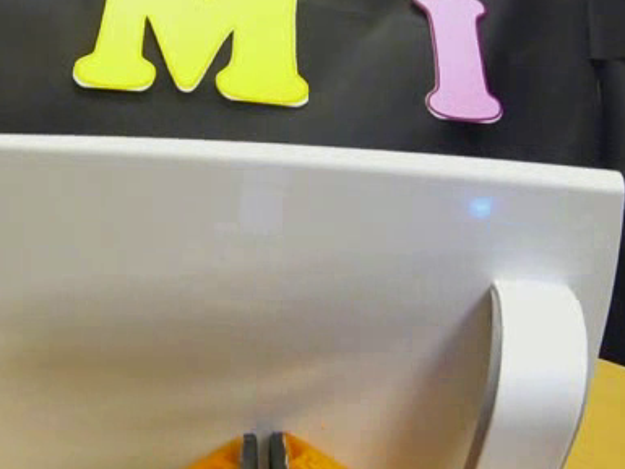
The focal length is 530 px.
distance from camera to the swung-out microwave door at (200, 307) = 152 millimetres
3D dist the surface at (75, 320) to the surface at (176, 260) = 45 millimetres
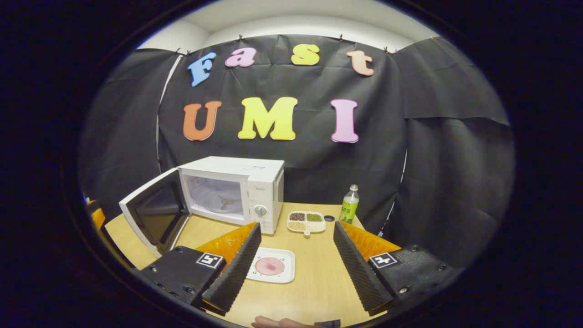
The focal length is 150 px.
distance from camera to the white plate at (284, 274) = 296 millimetres
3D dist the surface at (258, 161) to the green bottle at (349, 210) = 495 millimetres
